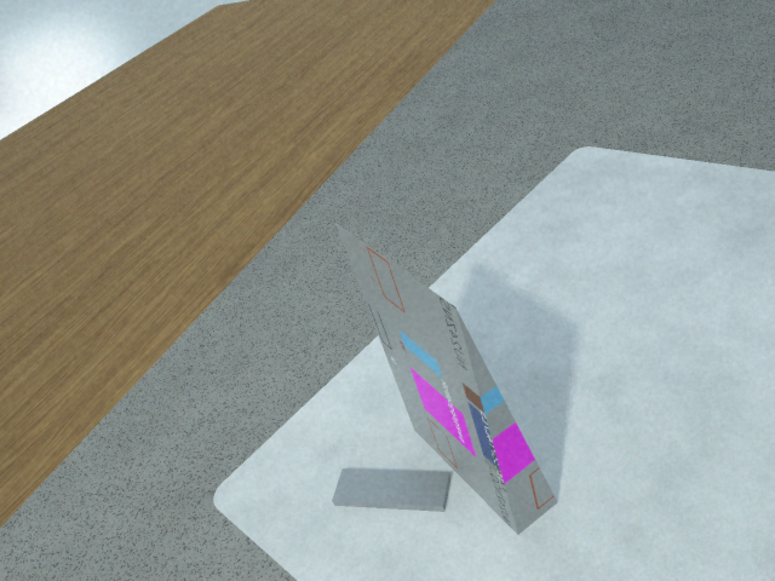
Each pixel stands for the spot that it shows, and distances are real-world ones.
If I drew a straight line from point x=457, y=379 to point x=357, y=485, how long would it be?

~14.8 cm

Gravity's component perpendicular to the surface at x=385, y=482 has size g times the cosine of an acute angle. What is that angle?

~0 deg

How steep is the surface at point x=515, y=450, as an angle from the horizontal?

~90 deg

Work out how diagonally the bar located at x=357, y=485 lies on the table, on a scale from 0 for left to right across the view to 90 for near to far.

~14 deg

